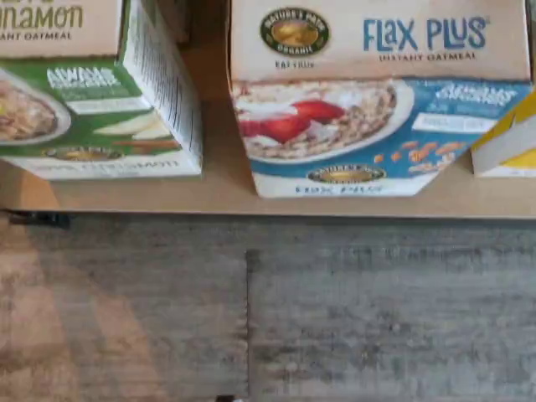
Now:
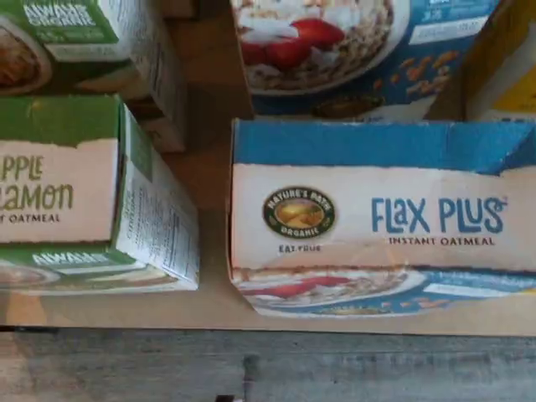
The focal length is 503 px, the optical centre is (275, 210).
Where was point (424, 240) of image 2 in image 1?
[412, 57]
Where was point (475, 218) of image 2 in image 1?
[460, 35]
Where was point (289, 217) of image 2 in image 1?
[285, 36]
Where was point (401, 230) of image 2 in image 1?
[391, 48]
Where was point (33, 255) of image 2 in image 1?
[48, 71]
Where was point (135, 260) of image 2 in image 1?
[141, 93]
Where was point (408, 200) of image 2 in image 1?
[398, 21]
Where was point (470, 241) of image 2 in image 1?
[454, 56]
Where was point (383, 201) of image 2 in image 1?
[375, 22]
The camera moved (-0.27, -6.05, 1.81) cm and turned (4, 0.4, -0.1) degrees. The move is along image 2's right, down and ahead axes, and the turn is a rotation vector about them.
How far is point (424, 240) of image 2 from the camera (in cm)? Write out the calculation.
Same point in image 1: (412, 57)
Lens distortion: small
Without the rotation = (412, 57) rotated by (-4, -0.4, 0.1) degrees = (406, 95)
Parallax in y = 95 - 240 = -145 px
Pixels from centre = 95 - 210 = -115 px
Depth = (focal length * move down - pixels from centre * move ahead) / parallax = (503 * (-6.05) - (-115) * 1.81) / (-145) = (-3043.15 - (-208.15)) / (-145) = -2835 / (-145) = 19.6 cm
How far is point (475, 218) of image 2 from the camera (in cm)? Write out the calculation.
Same point in image 1: (460, 35)
Lens distortion: small
Without the rotation = (460, 35) rotated by (-4, -0.4, 0.1) degrees = (452, 74)
Parallax in y = 74 - 218 = -144 px
Pixels from centre = 74 - 210 = -136 px
Depth = (focal length * move down - pixels from centre * move ahead) / parallax = (503 * (-6.05) - (-136) * 1.81) / (-144) = (-3043.15 - (-246.16)) / (-144) = -2796.99 / (-144) = 19.4 cm
